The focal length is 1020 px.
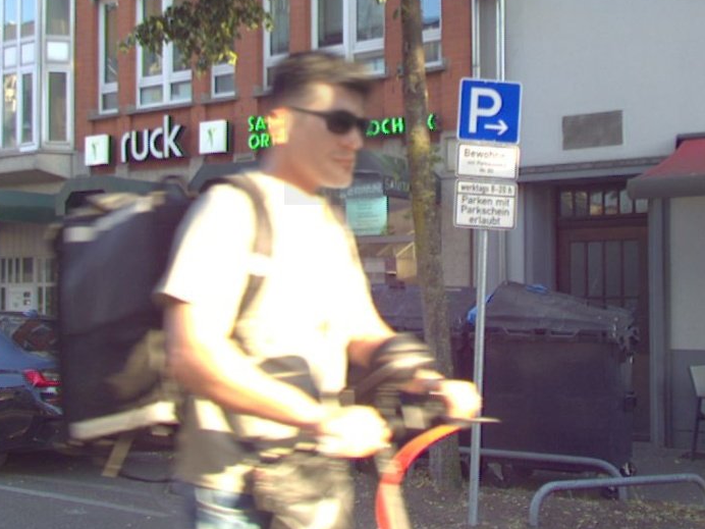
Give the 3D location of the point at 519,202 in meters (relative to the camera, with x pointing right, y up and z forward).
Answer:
(1.10, 0.40, 6.76)

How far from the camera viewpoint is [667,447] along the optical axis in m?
10.1

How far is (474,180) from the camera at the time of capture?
22.1ft

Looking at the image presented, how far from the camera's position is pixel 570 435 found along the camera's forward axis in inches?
309

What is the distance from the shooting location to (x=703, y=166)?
8.67m

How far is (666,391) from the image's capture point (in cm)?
1011

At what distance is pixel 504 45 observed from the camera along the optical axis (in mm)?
11105

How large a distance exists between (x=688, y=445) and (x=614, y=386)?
2781 millimetres

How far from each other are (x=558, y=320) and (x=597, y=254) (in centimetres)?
306

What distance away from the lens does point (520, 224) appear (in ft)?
22.1

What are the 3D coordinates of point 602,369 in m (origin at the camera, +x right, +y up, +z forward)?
(1.92, -0.79, 7.83)

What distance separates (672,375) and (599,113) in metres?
2.71

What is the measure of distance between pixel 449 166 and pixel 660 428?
4.78m

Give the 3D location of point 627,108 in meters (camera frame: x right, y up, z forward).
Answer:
(2.81, 1.54, 10.42)

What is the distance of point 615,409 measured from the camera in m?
7.77

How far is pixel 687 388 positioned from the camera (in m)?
10.1

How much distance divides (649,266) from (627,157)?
3.67 feet
